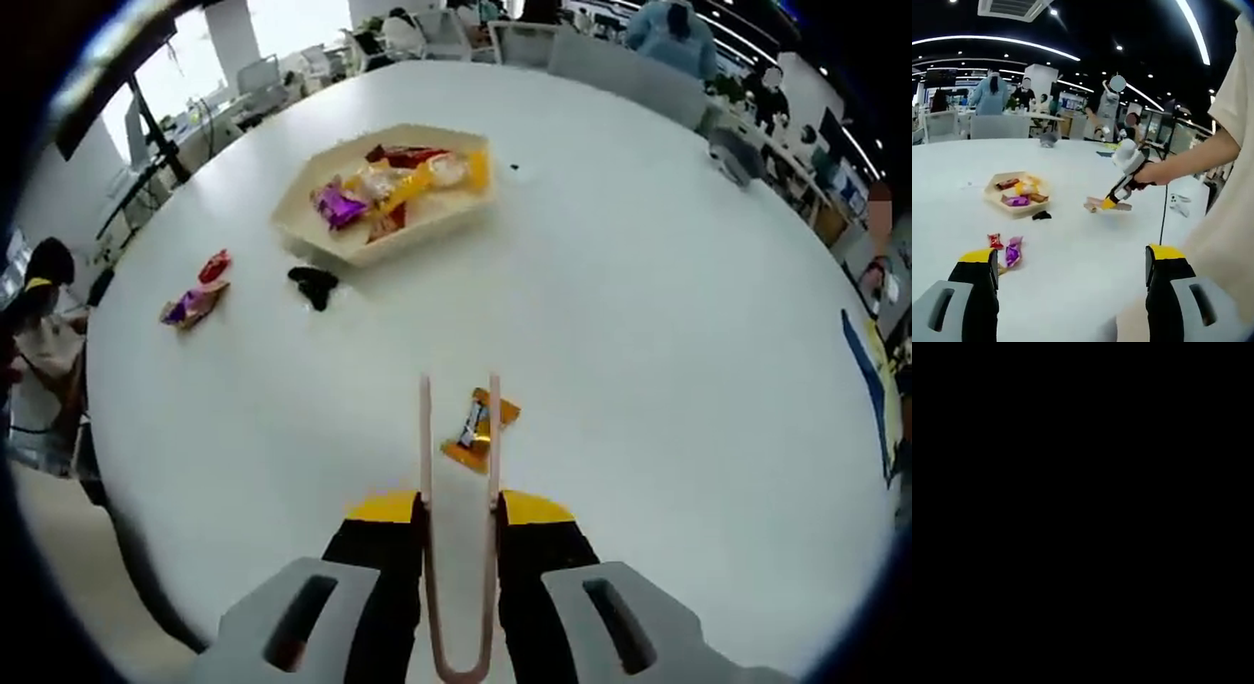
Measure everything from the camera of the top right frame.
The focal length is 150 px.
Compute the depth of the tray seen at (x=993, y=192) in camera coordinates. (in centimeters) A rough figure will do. Around 40 cm.
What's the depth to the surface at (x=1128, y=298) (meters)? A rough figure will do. Around 0.22 m.
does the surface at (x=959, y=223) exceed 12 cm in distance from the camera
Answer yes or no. Yes.
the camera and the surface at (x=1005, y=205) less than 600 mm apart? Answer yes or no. Yes.
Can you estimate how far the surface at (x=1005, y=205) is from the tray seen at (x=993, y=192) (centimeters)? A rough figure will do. Around 9 cm.
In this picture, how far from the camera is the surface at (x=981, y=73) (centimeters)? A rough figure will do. Around 417 cm.
